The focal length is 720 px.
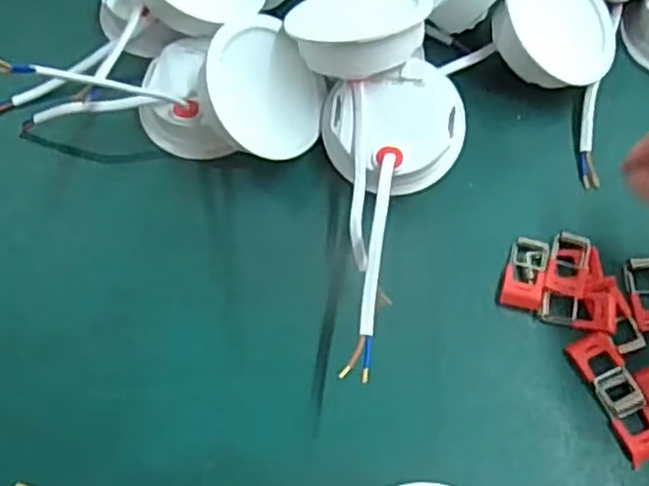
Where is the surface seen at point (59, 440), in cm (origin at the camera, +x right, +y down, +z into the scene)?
(-12.0, 9.0, 32.7)

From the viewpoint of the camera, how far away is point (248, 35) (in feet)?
1.173

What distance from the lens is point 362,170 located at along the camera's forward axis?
1.154ft

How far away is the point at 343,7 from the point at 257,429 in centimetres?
20.9

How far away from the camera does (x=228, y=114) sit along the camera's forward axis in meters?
0.347

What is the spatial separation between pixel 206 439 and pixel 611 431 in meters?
0.180

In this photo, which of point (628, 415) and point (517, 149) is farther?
point (517, 149)

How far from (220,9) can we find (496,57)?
150mm

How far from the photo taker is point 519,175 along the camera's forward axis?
1.248 feet

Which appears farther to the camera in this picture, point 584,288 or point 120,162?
point 120,162

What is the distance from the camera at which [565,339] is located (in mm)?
340

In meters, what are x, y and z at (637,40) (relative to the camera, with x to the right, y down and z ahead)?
(0.176, -0.114, 0.410)

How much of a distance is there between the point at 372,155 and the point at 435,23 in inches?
4.21

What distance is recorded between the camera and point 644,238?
0.360 metres

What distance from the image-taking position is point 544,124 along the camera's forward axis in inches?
15.45

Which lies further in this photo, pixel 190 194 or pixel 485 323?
pixel 190 194

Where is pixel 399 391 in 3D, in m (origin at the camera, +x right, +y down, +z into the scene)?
(0.034, 0.068, 0.333)

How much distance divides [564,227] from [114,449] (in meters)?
0.242

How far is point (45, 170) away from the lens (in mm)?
390

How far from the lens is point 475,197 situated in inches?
14.77

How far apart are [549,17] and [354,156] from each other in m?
0.130
